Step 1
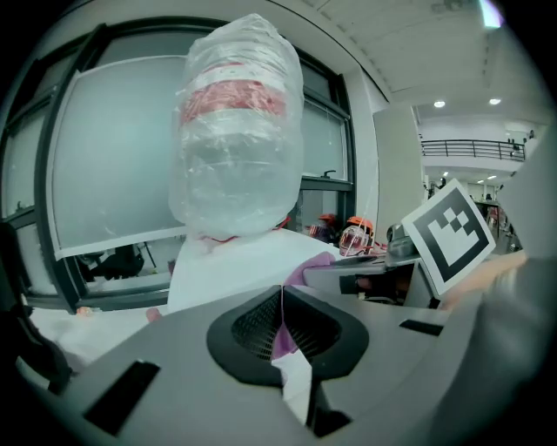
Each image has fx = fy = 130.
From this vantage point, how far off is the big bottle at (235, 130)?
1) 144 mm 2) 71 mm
1)
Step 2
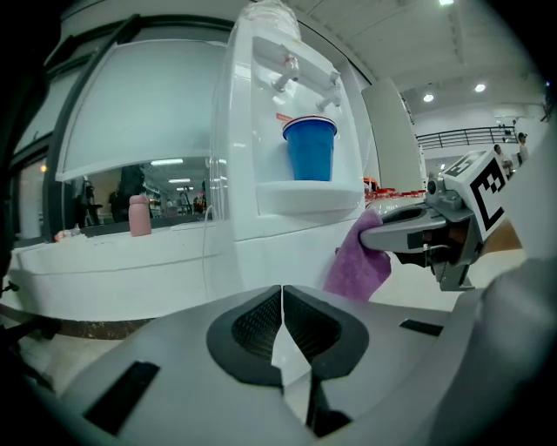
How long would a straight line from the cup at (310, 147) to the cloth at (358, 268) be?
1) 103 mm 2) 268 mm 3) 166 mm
3)
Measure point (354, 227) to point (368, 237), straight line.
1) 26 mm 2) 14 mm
1)
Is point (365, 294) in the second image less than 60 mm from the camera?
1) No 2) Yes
1)
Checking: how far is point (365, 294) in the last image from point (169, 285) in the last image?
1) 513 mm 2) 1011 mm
1)
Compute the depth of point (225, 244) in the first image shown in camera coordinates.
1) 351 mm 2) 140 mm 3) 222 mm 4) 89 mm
3)
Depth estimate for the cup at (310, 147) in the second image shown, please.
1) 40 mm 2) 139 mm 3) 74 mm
2)
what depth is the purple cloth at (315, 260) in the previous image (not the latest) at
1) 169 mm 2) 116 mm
1)
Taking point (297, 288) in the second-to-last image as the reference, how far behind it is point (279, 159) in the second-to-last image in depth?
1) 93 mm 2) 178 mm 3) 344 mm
1)
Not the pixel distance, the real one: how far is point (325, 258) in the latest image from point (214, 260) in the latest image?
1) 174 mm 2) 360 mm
2)
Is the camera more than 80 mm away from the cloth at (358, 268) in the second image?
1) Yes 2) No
1)
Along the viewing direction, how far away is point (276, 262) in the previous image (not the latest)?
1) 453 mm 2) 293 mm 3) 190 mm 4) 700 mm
3)
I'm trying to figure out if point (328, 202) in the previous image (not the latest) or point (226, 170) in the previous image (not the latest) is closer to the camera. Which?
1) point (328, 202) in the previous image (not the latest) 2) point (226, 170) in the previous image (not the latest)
2)
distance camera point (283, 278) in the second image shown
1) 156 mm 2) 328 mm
1)
